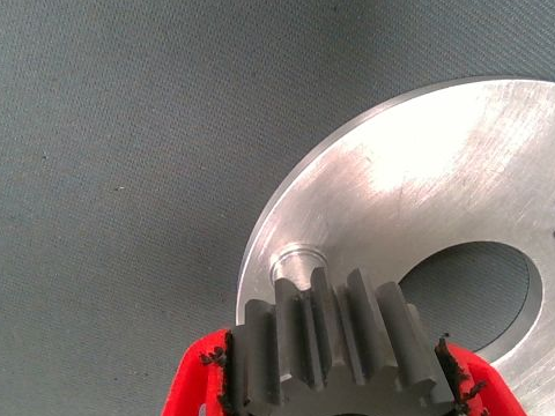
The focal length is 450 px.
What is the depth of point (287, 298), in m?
0.086
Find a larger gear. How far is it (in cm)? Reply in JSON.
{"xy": [342, 395], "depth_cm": 7.5}
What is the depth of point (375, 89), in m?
0.117
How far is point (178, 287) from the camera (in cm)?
13.8
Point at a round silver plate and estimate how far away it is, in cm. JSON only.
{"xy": [445, 166], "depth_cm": 11.6}
